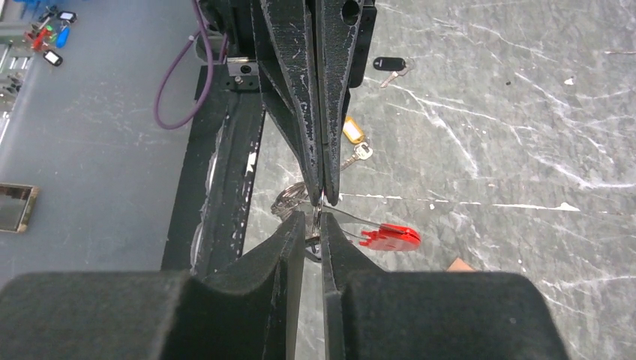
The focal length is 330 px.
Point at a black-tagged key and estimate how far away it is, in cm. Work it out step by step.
Position in the image: (385, 64)
Edges: (373, 64), (405, 64)
Size in pixels = 405 - 373 = 32 px
Actual size ≈ 4.9 cm
Depth = focal length × actual size / size in pixels = 330 × 4.9 / 32 = 50.5 cm
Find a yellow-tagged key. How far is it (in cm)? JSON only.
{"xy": [352, 130], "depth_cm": 47.5}
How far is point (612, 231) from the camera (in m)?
0.388
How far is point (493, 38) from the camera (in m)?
0.481
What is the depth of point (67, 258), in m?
0.502
